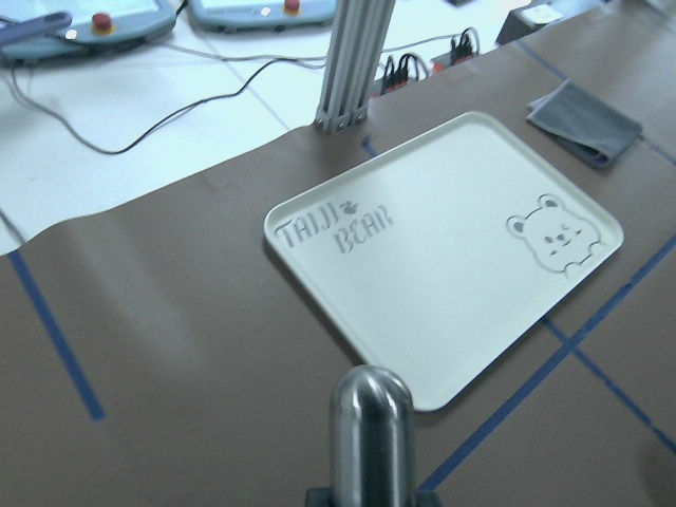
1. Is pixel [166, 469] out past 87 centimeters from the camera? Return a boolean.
false
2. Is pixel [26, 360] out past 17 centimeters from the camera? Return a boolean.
true
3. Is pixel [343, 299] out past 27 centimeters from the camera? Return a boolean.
true
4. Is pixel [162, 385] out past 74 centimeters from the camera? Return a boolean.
false
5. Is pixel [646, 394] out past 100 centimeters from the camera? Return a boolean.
false
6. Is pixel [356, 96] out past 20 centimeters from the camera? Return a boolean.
true
